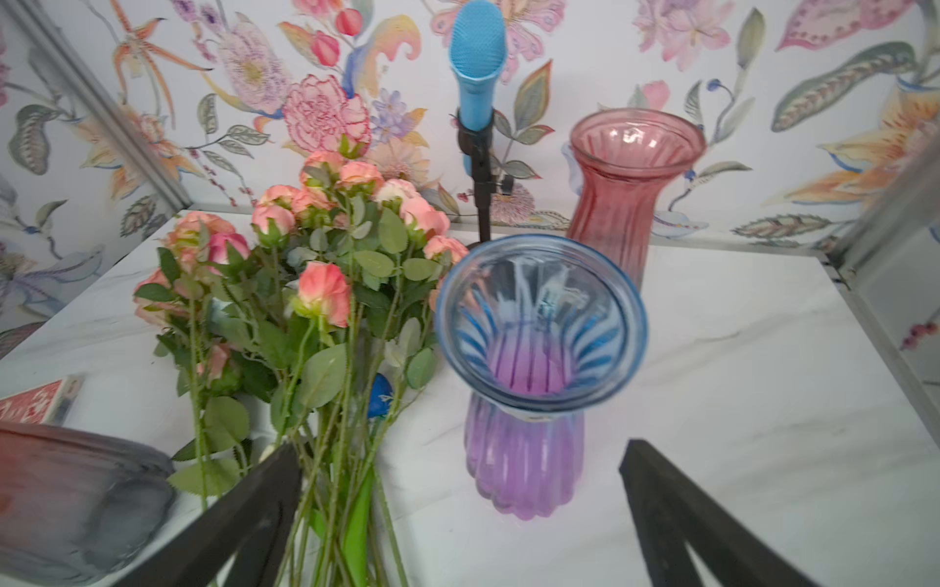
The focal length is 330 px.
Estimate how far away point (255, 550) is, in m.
0.081
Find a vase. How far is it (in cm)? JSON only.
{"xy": [540, 319], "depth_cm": 20.1}
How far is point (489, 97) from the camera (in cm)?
31.0
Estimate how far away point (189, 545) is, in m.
0.062
